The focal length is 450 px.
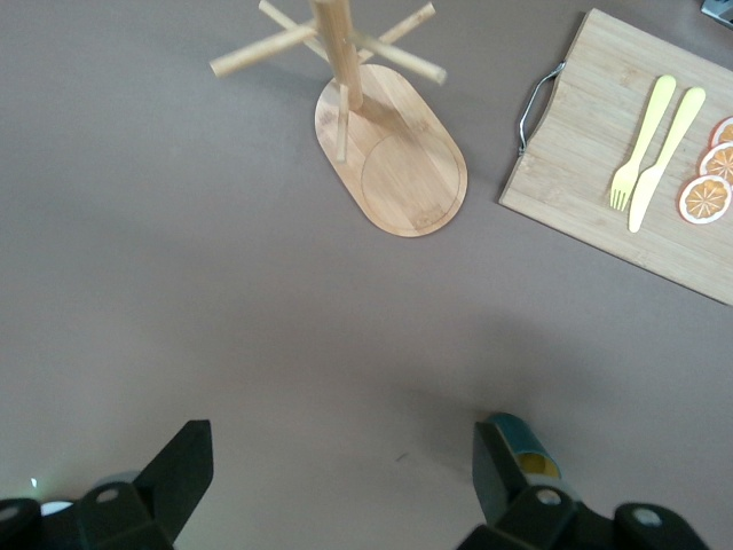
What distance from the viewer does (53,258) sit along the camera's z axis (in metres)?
0.577

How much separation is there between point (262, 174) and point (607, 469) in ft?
1.978

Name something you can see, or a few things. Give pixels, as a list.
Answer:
- cup (525, 450)

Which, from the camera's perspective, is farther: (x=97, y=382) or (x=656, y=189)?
(x=97, y=382)

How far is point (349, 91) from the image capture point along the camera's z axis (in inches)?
17.81

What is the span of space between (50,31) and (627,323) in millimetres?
805

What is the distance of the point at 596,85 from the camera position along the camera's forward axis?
0.513 metres

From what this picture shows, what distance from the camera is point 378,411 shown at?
1.957 ft

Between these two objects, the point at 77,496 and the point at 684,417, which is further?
the point at 77,496

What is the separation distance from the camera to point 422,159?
1.762 feet

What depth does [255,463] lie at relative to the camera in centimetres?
61.2

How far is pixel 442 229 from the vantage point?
558mm

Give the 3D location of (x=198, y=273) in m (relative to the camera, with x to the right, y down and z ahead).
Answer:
(-0.223, -0.009, 0.575)

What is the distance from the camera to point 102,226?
1.867 ft

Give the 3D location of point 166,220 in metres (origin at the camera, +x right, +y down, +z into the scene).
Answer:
(-0.261, -0.076, 0.566)

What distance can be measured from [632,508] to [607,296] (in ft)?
1.730

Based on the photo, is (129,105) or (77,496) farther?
(77,496)

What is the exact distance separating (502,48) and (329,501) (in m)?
0.630
